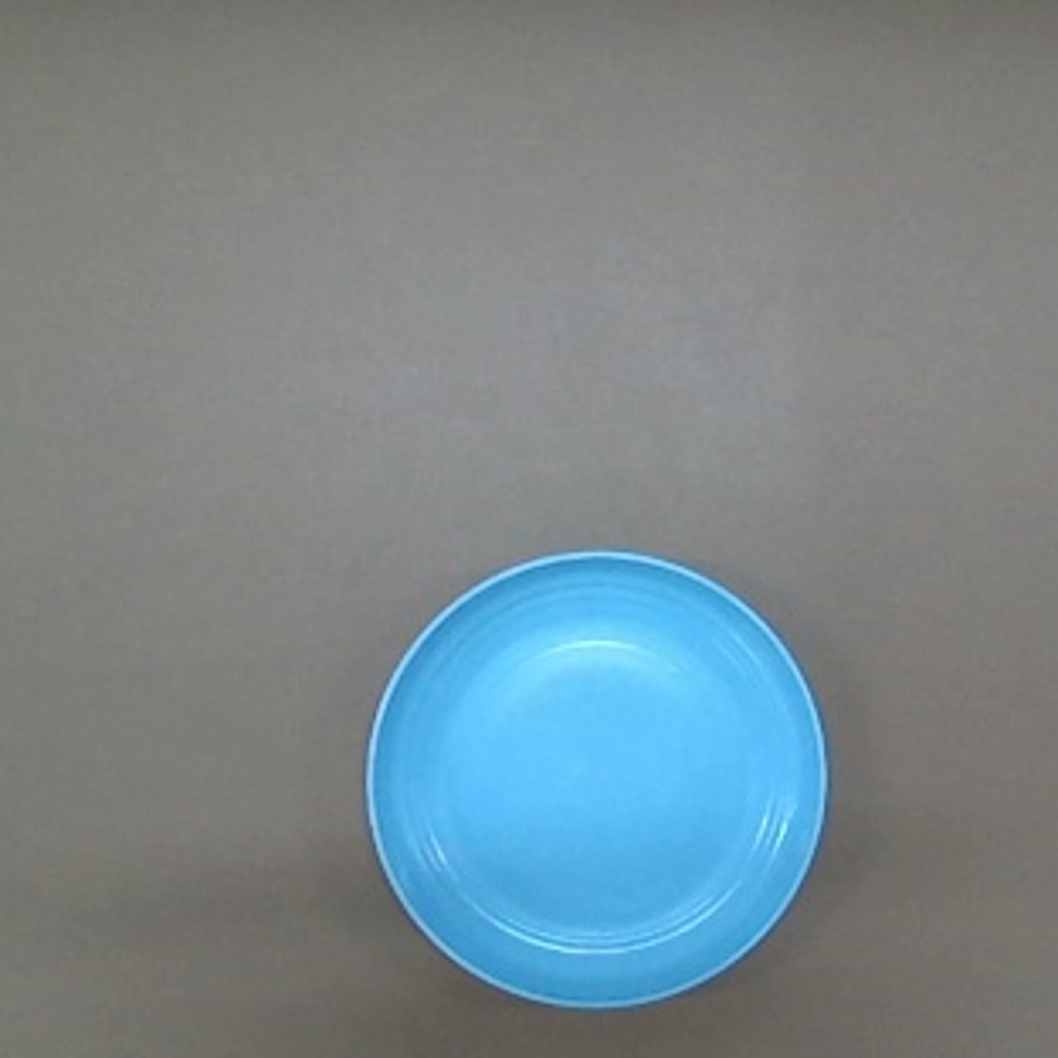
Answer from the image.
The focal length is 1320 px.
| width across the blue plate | 7.8 inches. |
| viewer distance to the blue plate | 22.9 inches. |
